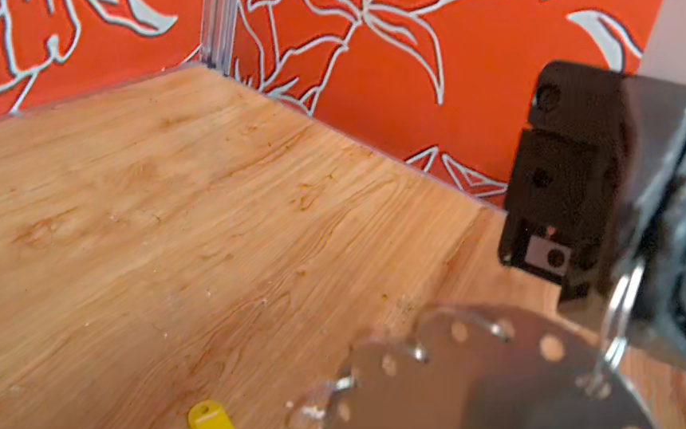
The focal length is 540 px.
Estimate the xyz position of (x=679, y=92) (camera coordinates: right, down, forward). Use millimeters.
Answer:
(84, -29, 123)

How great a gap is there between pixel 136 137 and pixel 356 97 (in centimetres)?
31.4

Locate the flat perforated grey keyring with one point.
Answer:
(555, 391)

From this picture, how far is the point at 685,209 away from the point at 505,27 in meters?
0.64

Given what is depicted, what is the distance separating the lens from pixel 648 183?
8.1 centimetres

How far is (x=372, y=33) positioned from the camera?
74.8cm

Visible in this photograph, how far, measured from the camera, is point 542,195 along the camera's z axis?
0.16 meters

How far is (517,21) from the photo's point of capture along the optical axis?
2.126ft

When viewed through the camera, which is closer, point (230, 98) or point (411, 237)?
point (411, 237)

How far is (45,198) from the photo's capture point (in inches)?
20.02

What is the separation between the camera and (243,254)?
503 millimetres

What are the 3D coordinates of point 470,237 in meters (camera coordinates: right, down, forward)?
(0.150, 0.024, 0.604)

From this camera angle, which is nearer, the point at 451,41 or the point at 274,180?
the point at 274,180

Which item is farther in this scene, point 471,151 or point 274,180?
point 471,151

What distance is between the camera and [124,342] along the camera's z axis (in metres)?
0.41

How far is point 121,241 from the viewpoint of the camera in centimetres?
48.4

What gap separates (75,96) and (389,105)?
39.6 cm

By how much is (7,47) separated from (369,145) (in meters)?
0.45
